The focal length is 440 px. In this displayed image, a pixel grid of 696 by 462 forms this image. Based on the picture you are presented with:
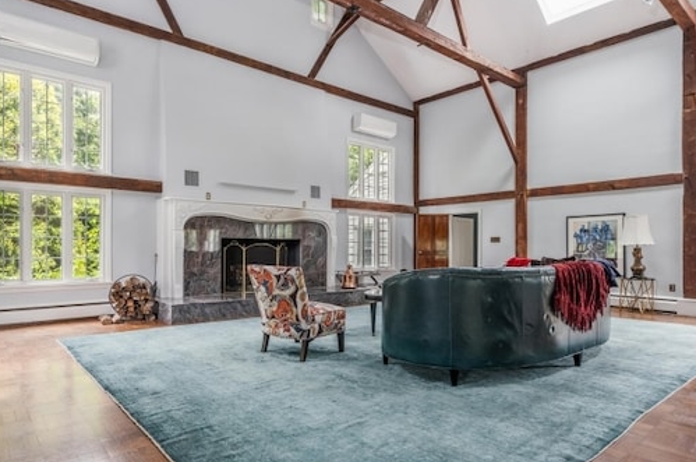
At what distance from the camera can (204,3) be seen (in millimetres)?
7092

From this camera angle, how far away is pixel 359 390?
3.10 m

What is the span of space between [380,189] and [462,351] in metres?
7.29

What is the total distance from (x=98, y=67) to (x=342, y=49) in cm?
485

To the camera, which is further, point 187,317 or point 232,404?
point 187,317

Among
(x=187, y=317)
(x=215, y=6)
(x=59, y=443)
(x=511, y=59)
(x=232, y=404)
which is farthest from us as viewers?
(x=511, y=59)

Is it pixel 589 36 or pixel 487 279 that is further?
pixel 589 36

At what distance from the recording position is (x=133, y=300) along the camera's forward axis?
5816 mm

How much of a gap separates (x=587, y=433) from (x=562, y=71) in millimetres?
7707

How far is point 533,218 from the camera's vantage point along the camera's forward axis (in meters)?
8.87

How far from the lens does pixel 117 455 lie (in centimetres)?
206

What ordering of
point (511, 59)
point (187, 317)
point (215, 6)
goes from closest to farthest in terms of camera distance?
point (187, 317)
point (215, 6)
point (511, 59)

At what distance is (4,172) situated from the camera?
17.4ft

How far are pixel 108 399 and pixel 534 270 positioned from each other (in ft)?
10.4

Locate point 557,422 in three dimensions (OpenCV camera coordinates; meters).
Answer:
(1.20, 1.10, 2.62)

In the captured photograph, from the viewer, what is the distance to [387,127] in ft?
32.8

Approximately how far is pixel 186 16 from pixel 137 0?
0.73 meters

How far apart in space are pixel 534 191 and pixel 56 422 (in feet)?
27.8

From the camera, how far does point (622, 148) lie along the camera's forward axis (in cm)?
779

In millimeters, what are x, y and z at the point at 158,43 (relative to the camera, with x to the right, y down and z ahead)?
(-2928, -2875, 6681)

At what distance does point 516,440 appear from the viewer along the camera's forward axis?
7.71 feet

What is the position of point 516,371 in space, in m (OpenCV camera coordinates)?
(1.35, 1.14, 3.64)

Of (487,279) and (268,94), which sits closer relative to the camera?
(487,279)
